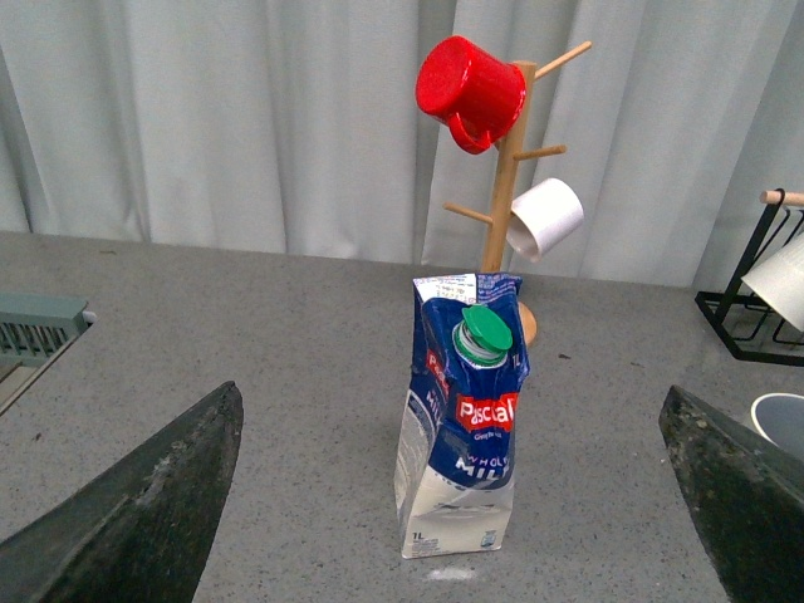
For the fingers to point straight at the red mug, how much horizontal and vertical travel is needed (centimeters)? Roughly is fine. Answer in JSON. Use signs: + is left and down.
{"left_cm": -4, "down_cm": -2}
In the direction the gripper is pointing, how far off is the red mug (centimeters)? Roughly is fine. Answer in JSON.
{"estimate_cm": 36}
